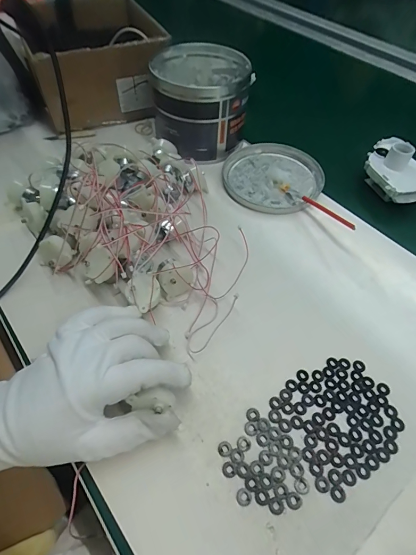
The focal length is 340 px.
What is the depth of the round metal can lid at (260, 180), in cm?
45.8
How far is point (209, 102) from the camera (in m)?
0.421
